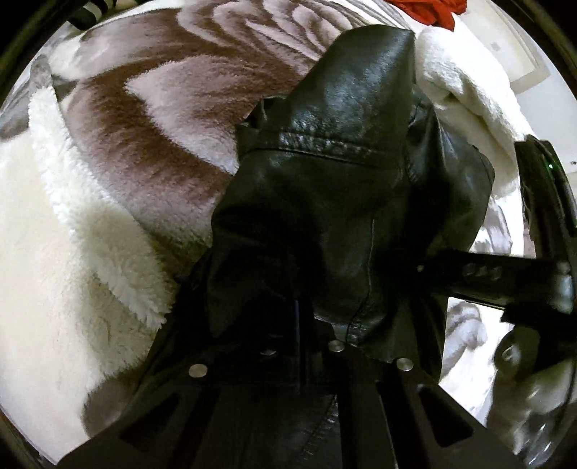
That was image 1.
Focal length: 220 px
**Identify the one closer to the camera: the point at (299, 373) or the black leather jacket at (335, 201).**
the point at (299, 373)

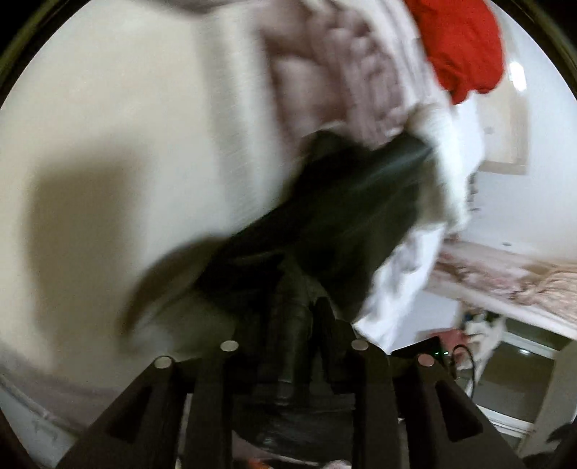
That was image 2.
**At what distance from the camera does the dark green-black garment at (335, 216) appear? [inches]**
6.2 inches

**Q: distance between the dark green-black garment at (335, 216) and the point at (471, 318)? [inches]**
63.3 inches

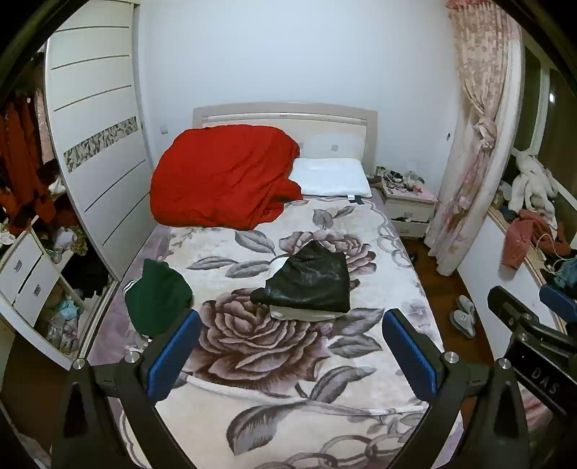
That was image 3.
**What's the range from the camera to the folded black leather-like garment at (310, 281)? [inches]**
25.6 inches

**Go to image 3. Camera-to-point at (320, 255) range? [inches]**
28.5 inches

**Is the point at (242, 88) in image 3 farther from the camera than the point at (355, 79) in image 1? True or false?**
true

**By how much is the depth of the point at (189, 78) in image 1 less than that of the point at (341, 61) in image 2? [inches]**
3.5 inches

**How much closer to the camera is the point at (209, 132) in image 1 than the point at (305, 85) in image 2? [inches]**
2.4 inches

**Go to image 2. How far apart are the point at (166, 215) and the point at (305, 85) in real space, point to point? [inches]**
6.2 inches

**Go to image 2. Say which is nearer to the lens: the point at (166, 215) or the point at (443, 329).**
the point at (166, 215)

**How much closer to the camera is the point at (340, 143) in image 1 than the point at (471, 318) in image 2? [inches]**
39.0 inches

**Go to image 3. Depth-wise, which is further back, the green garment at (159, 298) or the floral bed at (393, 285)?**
the floral bed

